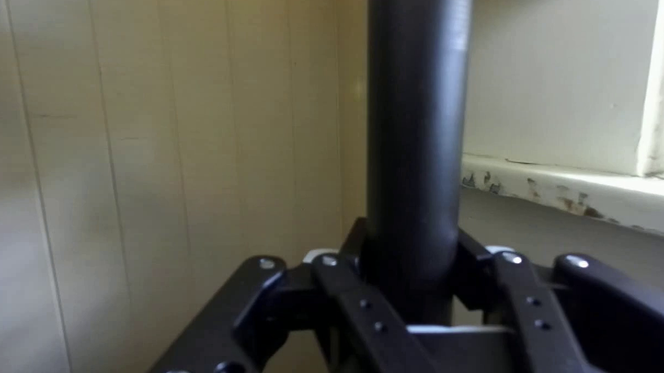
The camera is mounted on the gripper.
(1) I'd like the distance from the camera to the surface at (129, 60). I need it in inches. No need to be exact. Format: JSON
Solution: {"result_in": 19}
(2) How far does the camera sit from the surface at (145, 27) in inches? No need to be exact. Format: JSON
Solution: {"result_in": 19}
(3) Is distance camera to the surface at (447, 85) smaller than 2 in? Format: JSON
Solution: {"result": false}
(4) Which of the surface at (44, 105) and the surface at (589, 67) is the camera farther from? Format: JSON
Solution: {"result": "surface at (44, 105)"}
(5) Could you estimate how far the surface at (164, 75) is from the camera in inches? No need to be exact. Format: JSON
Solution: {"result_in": 20}
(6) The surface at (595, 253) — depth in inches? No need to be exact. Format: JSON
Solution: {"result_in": 8}
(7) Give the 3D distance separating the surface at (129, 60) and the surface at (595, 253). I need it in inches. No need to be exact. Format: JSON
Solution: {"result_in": 20}
